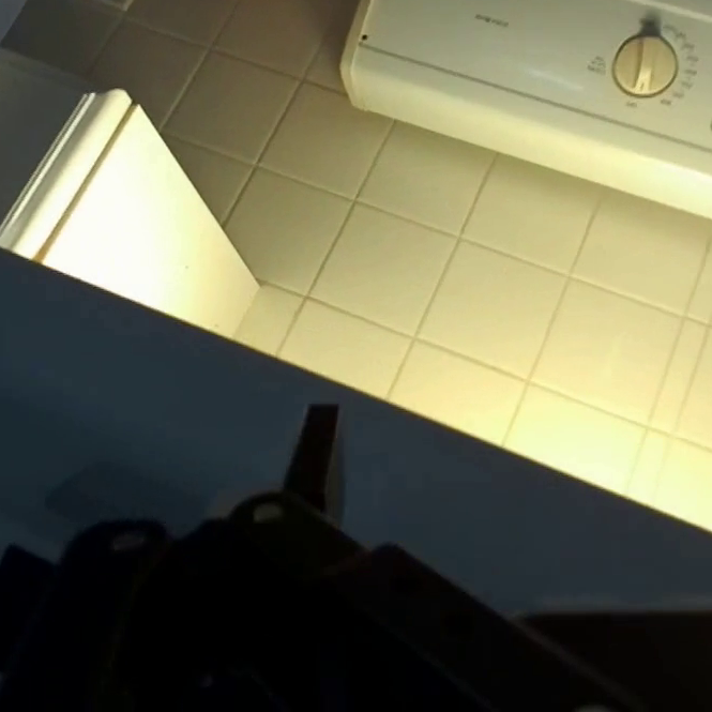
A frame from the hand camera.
Q: I'm curious how wide one of the wall tiles is.
A. 11.6 cm
B. 52.3 cm
C. 24.6 cm
A: A.
